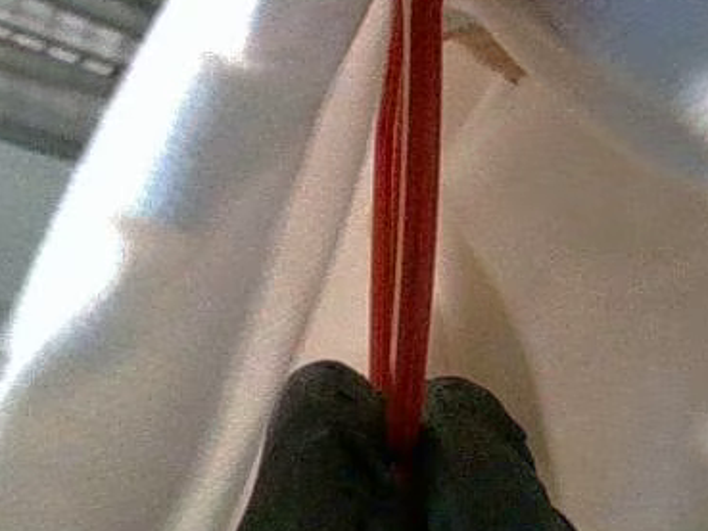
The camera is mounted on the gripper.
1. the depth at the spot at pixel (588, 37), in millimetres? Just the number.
86
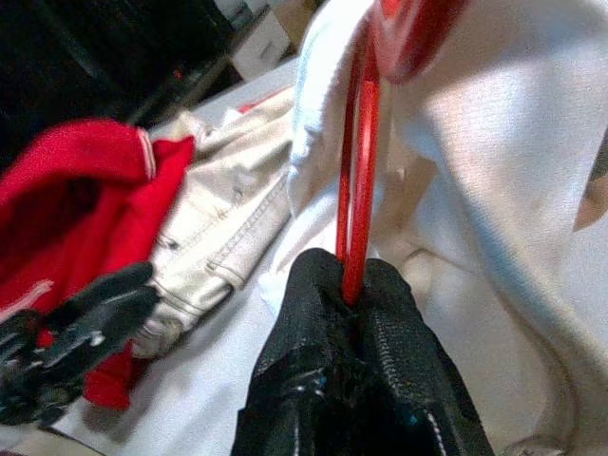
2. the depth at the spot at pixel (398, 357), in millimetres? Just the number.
60
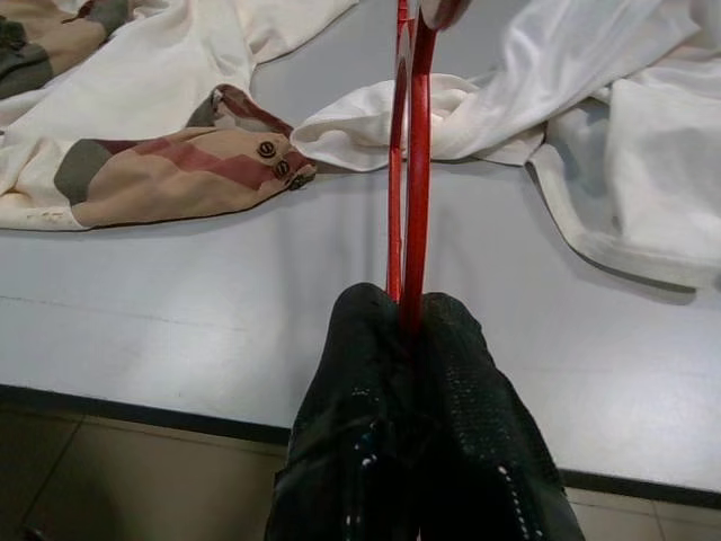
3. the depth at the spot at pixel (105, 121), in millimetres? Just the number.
292
